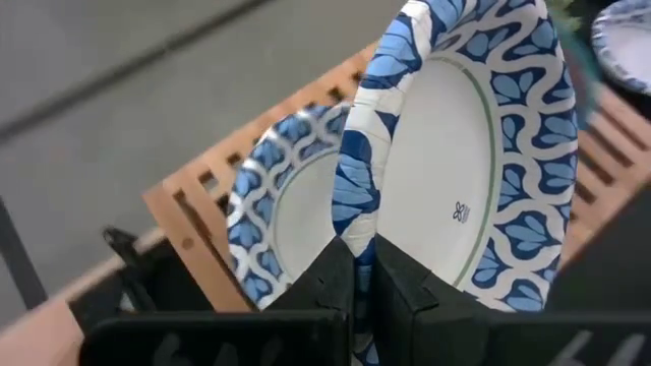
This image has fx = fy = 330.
1. Hey, which is nearer the camera, pixel (167, 113) or pixel (589, 20)?
[a] pixel (167, 113) [b] pixel (589, 20)
[b]
2. Would you say pixel (335, 38) sits under 1 m away from the camera?
[a] No [b] Yes
[a]
3. Please tell me whether pixel (287, 61) or pixel (601, 151) is farther from the camera.
[a] pixel (601, 151) [b] pixel (287, 61)
[b]
4. which is nearer, pixel (123, 109) or pixel (14, 271)
[a] pixel (123, 109) [b] pixel (14, 271)
[b]
5. Measure the straight-line distance from pixel (123, 109) to pixel (167, 113).
[a] 0.18 m [b] 0.35 m
[a]
